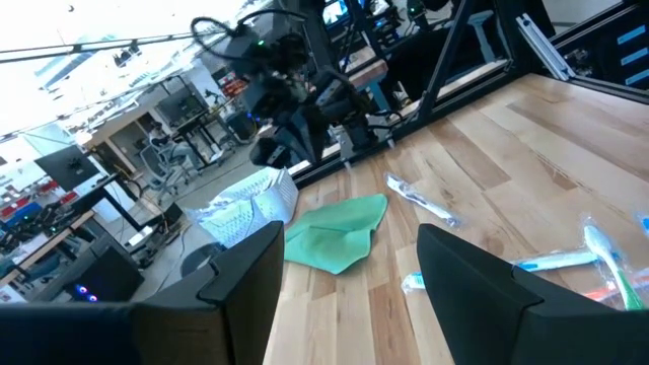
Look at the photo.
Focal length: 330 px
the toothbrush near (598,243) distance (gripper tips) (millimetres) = 278
